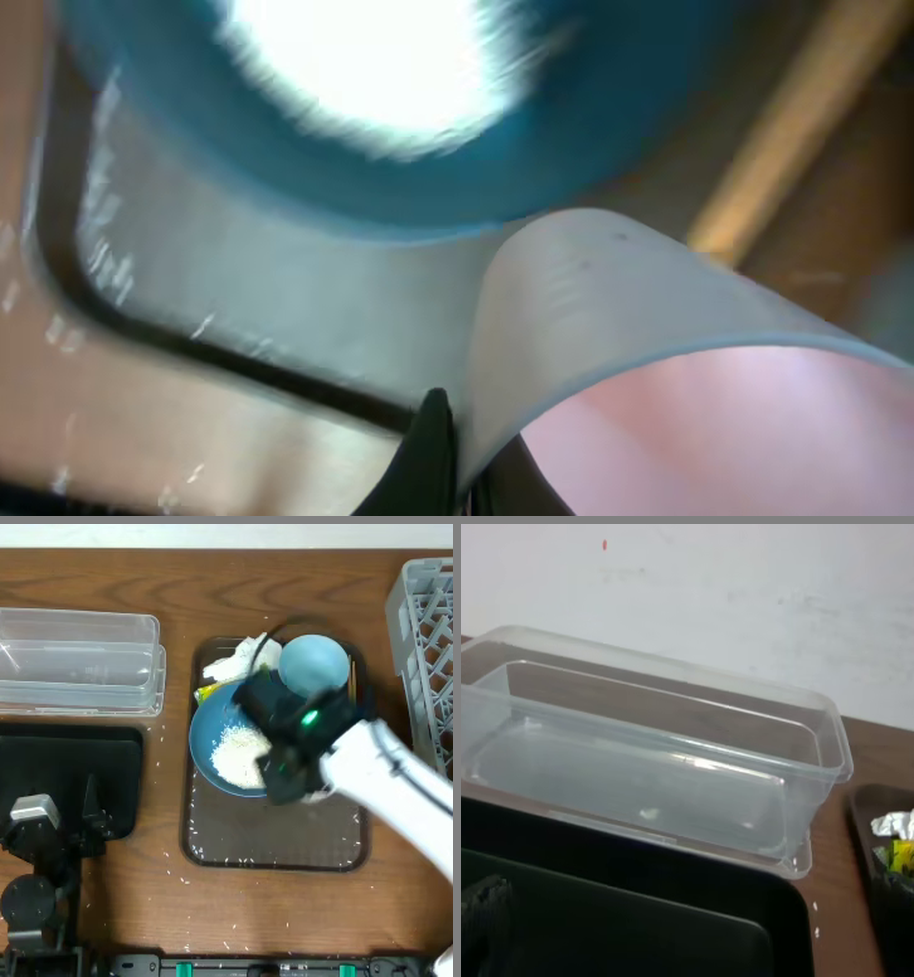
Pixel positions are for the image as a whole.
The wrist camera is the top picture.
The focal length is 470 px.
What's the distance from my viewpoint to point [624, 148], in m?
Roughly 0.204 meters
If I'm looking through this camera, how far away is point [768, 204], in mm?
Roughly 218 millimeters
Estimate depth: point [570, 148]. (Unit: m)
Roughly 0.202 meters
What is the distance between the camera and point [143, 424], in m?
Roughly 0.246 meters
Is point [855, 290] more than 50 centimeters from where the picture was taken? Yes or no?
No
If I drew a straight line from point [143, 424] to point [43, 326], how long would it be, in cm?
Roughly 6.9 centimeters
